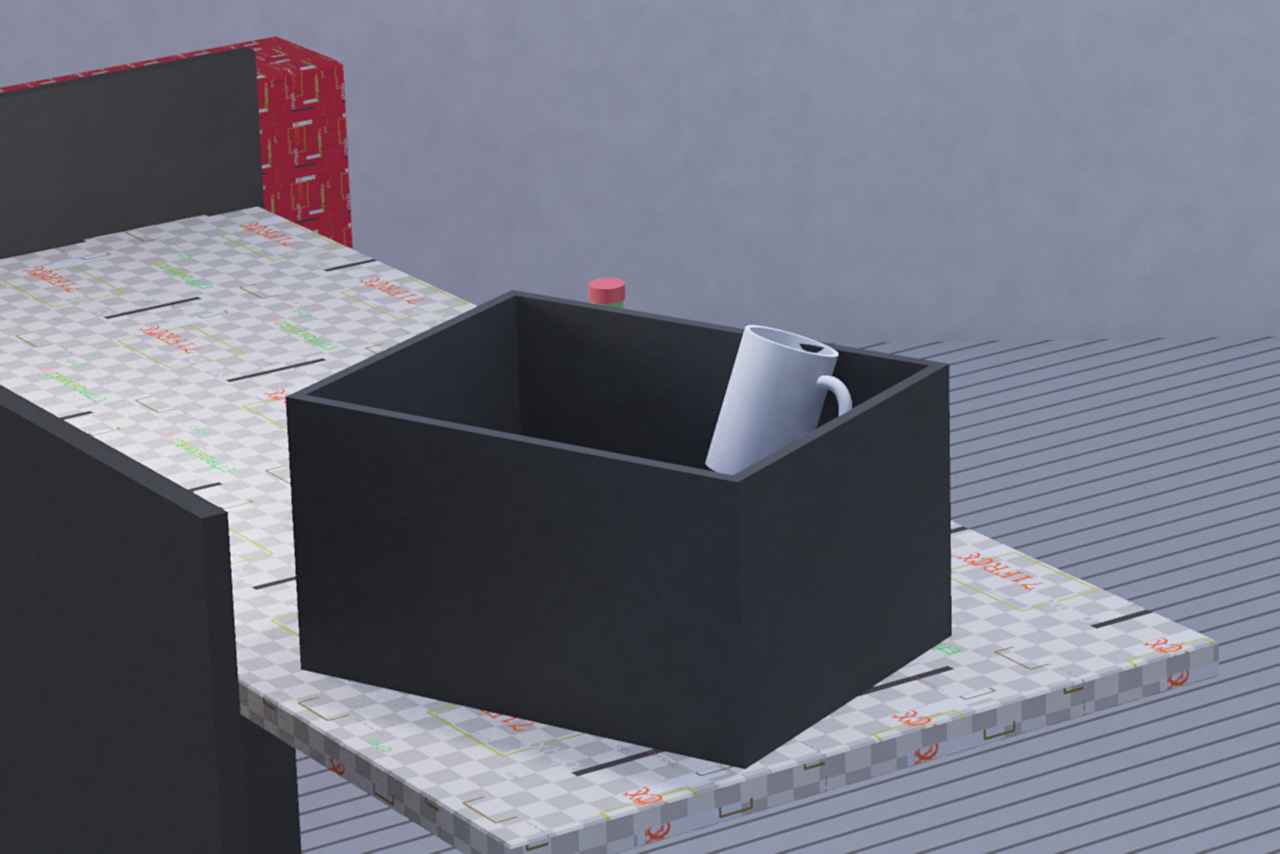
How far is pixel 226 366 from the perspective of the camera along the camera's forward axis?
447.9cm

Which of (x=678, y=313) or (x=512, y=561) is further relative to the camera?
(x=678, y=313)

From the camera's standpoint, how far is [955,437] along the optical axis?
690.1cm

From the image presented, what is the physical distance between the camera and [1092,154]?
23.643 ft

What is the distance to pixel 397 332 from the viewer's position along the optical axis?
455.9 cm

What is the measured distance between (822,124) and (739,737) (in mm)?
3719

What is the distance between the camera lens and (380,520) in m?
3.68

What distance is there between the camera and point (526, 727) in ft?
11.97

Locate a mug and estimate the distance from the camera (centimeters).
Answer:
(772,397), 372.2 centimeters

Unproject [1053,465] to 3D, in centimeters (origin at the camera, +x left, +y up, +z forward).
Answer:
(-56.7, -5.3, 677.9)

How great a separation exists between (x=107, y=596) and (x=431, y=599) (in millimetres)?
372

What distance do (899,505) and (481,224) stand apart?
3.63m

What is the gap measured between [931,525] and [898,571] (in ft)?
0.18

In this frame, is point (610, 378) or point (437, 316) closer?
point (610, 378)

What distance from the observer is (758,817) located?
5.67 metres

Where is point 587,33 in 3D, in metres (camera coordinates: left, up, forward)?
(0.076, 0.572, 7.181)

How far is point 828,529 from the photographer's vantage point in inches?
142.13

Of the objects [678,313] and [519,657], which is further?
[678,313]
